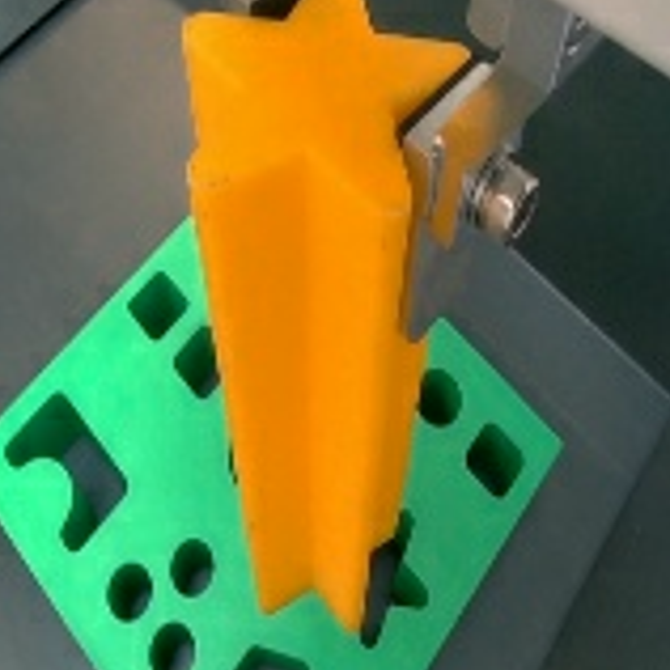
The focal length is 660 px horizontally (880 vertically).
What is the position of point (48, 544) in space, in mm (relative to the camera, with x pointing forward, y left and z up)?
(329, 145, -80)

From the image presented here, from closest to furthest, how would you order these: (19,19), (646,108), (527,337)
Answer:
(646,108), (527,337), (19,19)

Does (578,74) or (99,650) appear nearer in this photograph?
(99,650)

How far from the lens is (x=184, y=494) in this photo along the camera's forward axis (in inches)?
13.48

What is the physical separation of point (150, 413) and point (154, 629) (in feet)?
0.282

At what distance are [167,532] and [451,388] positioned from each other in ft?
0.550

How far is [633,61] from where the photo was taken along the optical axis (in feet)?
1.195

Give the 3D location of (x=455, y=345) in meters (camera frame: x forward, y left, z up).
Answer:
(0.382, -0.069, -0.005)

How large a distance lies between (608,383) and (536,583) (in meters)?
0.115

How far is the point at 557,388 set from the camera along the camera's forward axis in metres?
0.432

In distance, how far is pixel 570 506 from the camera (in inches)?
15.90

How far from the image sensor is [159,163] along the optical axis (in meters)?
0.477

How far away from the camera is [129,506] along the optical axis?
0.338 metres

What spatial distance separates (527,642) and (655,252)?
0.621ft

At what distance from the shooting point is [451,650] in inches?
14.59

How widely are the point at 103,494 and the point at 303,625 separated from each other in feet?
0.469

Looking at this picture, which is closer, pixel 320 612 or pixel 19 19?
pixel 320 612

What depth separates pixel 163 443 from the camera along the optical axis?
351 mm

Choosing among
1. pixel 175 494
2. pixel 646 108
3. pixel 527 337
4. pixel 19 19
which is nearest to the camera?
pixel 175 494

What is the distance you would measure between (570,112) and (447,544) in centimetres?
20.9

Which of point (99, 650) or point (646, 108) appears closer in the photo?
point (99, 650)

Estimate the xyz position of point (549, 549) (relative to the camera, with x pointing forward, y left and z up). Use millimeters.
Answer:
(394, -128, -96)

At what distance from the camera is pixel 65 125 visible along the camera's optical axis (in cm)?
48.4
